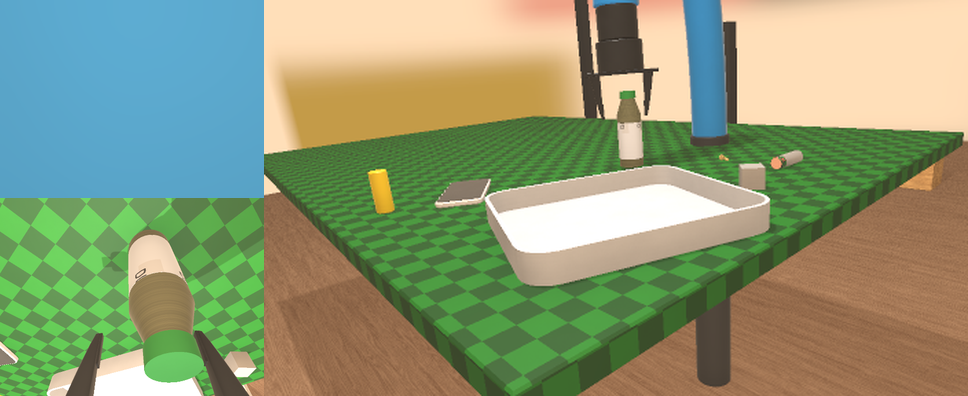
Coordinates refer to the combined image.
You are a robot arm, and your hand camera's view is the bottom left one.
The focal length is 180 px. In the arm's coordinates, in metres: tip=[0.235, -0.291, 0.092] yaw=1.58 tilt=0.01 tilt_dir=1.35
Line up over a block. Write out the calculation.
Block: pixel (240, 363)
Going straight down, the gripper lands at: (141, 271)
Gap right in the picture ≈ 0.168 m
Gap up in the picture ≈ -0.176 m
Picture right, in the arm's axes = (cos(yaw), sin(yaw)) = (cos(1.58), sin(1.58)) = (-0.009, 1.000)
Picture up, in the arm's axes = (-sin(yaw), cos(yaw)) = (-1.000, -0.009)
Move = gap right × picture right + gap up × picture up = 0.168 × (-0.009, 1.000) + (-0.176) × (-1.000, -0.009) = (0.174, 0.170) m
Goal = tip + move = (0.235, -0.291) + (0.174, 0.170) = (0.409, -0.121) m
Distance to move = √(0.174² + 0.170²) = 0.243 m
Lined up to begin with (within 0.02 m)? 0.243 ≥ 0.02, so no
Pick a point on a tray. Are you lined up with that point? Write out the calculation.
Tray: pixel (125, 380)
Going straight down, the gripper lands at: (141, 271)
Gap right in the picture ≈ -0.034 m
Gap up in the picture ≈ -0.266 m
Picture right, in the arm's axes = (cos(yaw), sin(yaw)) = (cos(1.58), sin(1.58)) = (-0.009, 1.000)
Picture up, in the arm's axes = (-sin(yaw), cos(yaw)) = (-1.000, -0.009)
Move = gap right × picture right + gap up × picture up = -0.034 × (-0.009, 1.000) + (-0.266) × (-1.000, -0.009) = (0.266, -0.032) m
Goal = tip + move = (0.235, -0.291) + (0.266, -0.032) = (0.501, -0.323) m
Distance to move = √(0.266² + (-0.032)²) = 0.268 m
Lined up (within 0.02 m)? 0.268 ≥ 0.02, so no
